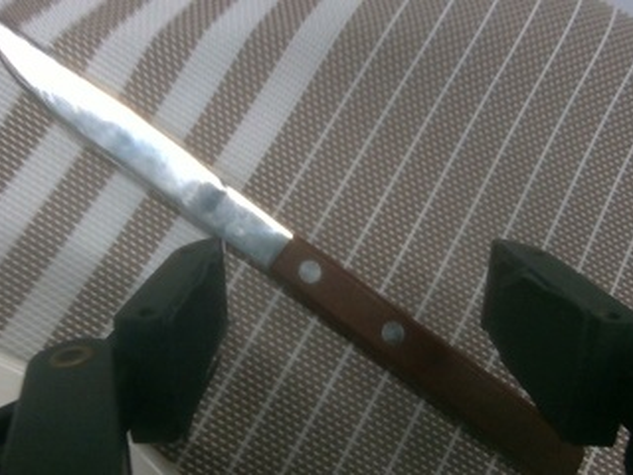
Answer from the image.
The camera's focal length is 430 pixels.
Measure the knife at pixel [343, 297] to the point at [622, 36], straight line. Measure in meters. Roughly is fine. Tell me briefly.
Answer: My estimate is 0.14 meters.
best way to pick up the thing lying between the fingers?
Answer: Close the fingers across the wooden handle and keep the blade pointed away from people.
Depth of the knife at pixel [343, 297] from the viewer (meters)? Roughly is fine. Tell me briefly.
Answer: The camera is 0.12 meters from the knife at pixel [343, 297].
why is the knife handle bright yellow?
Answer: It isn't, it's brown.
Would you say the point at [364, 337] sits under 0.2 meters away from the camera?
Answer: yes
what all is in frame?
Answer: Knife, striped woven mat, dark gripper fingers, white edge at lower left.
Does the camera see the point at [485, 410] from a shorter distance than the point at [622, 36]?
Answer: yes
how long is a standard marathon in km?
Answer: About 42.2 km
